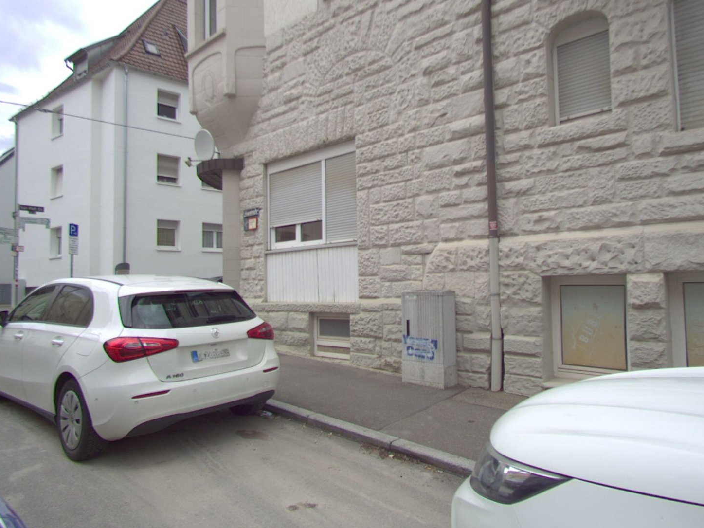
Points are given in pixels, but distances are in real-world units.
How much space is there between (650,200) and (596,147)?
724 mm

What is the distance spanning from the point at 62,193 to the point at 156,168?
223 inches

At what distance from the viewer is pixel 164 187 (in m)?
21.4

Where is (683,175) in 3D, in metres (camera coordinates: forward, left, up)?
(4.28, -3.01, 0.78)

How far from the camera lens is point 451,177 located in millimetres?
5954

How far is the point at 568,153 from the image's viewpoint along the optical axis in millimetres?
4964

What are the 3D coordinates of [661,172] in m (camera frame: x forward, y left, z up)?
(4.38, -2.88, 0.83)

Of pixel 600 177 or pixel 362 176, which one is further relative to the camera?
pixel 362 176

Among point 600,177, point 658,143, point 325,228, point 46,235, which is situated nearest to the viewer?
point 658,143

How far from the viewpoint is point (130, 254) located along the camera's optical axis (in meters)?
20.1

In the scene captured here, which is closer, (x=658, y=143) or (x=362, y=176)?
(x=658, y=143)

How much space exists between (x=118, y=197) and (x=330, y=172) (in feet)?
50.3

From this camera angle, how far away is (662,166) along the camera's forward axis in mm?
4398

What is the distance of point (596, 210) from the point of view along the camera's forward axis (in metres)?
4.77

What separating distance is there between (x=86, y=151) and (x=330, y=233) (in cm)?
1824

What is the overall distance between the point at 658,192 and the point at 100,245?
70.6 feet

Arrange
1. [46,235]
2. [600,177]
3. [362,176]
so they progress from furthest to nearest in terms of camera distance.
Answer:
[46,235]
[362,176]
[600,177]

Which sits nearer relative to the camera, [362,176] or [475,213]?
[475,213]

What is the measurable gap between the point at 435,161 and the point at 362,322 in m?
2.35

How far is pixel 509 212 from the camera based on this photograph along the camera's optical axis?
5380 mm

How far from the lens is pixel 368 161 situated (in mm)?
6859

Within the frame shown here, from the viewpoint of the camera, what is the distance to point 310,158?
26.1ft

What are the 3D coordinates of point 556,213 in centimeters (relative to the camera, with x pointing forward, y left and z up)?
(507, -218, 52)
